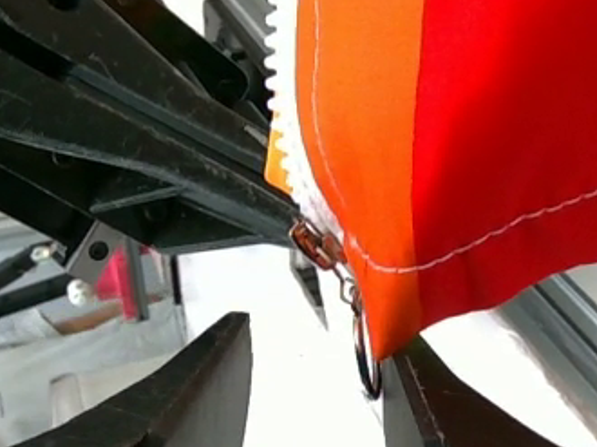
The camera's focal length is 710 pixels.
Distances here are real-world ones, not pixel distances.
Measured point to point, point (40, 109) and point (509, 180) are 10.7 cm apart.
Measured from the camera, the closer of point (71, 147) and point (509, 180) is point (509, 180).
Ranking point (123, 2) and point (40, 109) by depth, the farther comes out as point (123, 2).
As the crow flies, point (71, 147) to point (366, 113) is 8.2 cm.
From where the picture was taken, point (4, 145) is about 18.7 cm away.
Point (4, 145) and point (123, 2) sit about 5.1 cm from each other.
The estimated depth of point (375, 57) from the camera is 10.6 cm.
